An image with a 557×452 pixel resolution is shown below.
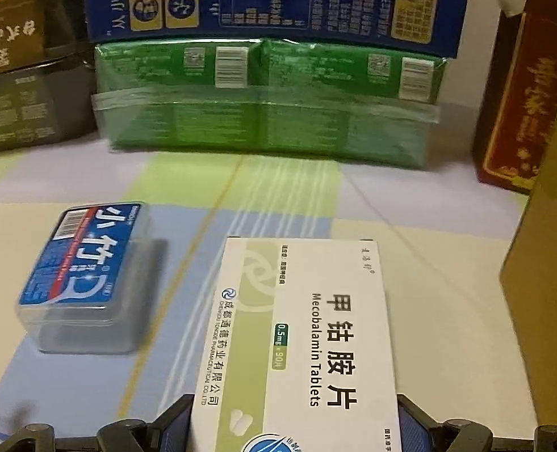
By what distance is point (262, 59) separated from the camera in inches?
11.42

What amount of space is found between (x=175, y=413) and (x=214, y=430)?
0.013 m

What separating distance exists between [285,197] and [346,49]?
0.115 metres

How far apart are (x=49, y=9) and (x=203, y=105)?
16.9cm

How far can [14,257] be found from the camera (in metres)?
0.236

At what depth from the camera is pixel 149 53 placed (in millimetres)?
294

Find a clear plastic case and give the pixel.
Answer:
[89,278]

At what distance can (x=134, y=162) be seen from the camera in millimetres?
328

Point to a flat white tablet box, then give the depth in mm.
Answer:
(300, 362), 132 mm

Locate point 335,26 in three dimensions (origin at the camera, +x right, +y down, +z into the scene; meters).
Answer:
(0.038, -0.142, 0.274)

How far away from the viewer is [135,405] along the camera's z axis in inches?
6.28

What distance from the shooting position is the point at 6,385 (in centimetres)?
16.2

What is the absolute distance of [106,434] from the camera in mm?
82

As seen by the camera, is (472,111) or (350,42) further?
(472,111)

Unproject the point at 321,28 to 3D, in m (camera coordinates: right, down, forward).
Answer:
(0.029, -0.141, 0.277)

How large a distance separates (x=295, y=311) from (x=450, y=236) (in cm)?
15.3

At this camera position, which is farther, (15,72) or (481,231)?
(15,72)

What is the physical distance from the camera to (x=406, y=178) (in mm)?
315

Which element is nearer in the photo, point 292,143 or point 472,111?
point 292,143
